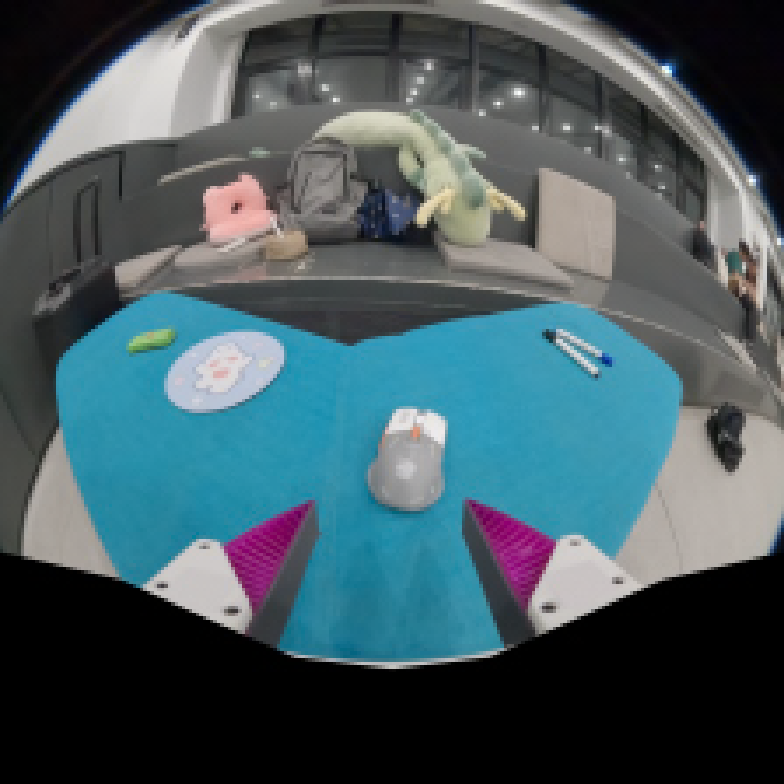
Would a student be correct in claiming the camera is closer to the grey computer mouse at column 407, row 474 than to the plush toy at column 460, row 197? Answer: yes
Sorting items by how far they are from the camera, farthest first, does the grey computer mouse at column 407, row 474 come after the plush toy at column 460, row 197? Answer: yes
